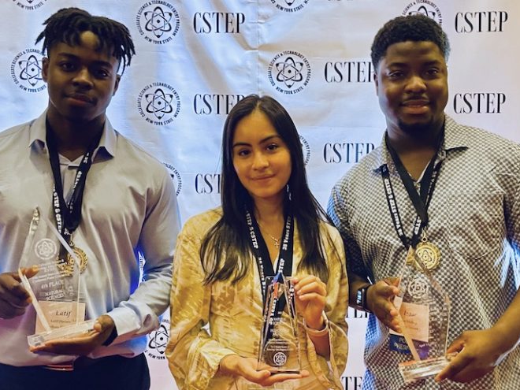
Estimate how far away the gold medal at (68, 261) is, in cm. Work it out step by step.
Endpoints: (64, 248), (64, 275)
True span ≈ 8.2 cm
Apparent span = 275 - 248 = 27 px
Focal length ≈ 600 px
Depth = focal length · true span / apparent span = 600 · 8.2 / 27 = 182.2 cm
